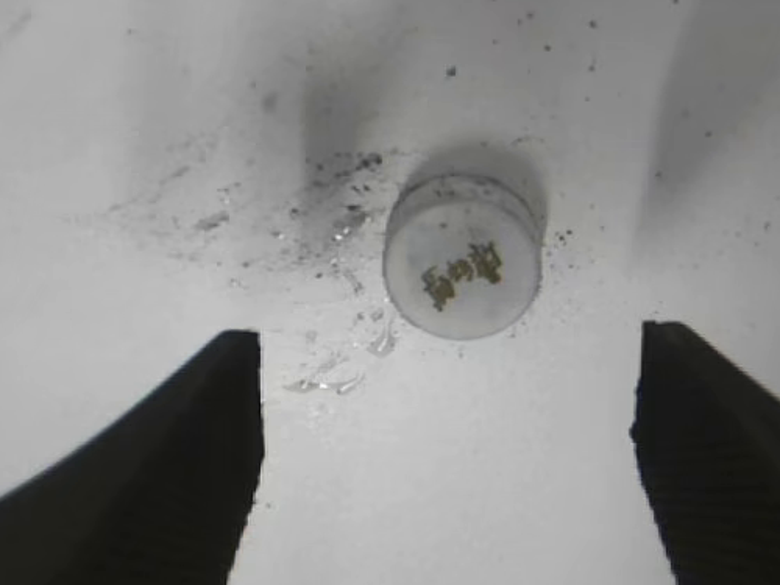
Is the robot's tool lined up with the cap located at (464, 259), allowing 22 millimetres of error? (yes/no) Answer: yes
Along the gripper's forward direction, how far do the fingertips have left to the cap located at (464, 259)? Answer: 0.022 metres in the pointing direction.
